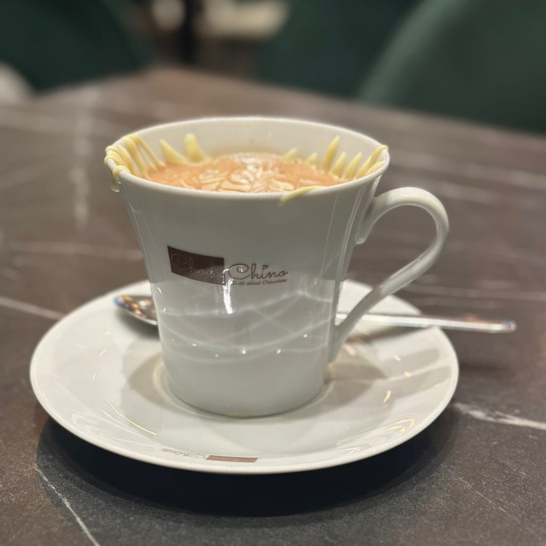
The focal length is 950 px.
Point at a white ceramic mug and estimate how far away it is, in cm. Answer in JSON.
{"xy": [257, 267], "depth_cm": 31.3}
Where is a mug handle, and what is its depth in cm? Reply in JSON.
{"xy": [408, 270], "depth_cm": 35.1}
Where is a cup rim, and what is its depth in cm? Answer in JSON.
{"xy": [246, 196], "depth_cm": 29.7}
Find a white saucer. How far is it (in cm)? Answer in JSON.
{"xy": [178, 434], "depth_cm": 32.6}
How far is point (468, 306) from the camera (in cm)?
44.3
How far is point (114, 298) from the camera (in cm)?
39.8
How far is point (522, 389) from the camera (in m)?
0.369
